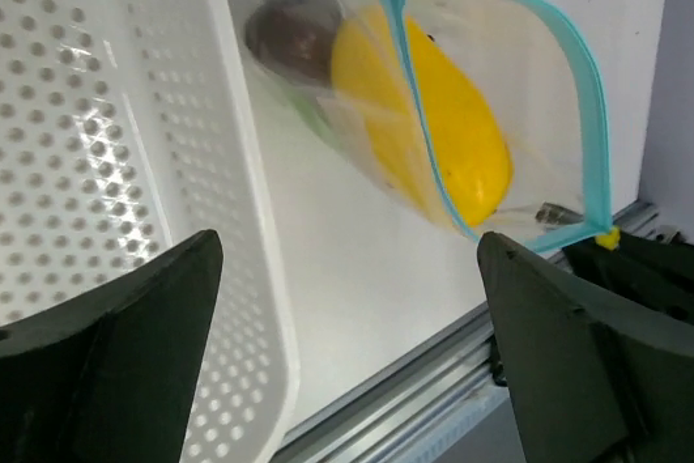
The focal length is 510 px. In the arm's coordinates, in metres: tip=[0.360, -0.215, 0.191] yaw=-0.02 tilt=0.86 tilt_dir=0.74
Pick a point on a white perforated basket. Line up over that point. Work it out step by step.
White perforated basket: at (98, 143)
Going straight down, the gripper lands at: (153, 135)
Offset right in the picture ~ -0.027 m
Offset up in the picture ~ -0.002 m
Picture right, in the arm's axes = (cos(yaw), sin(yaw)) = (cos(-0.02), sin(-0.02)) = (1.000, -0.020)
Picture up, in the arm's axes = (-sin(yaw), cos(yaw)) = (0.020, 1.000)
Move = offset right * picture right + offset up * picture up = -0.027 * (1.000, -0.020) + (-0.002) * (0.020, 1.000) = (-0.027, -0.001) m
Goal = tip + move = (0.360, -0.215) + (-0.027, -0.001) = (0.333, -0.216) m
Distance to move = sqrt((-0.027)**2 + (-0.001)**2) = 0.027 m
Lined up to begin with (within 0.02 m)? 0.027 >= 0.02, so no
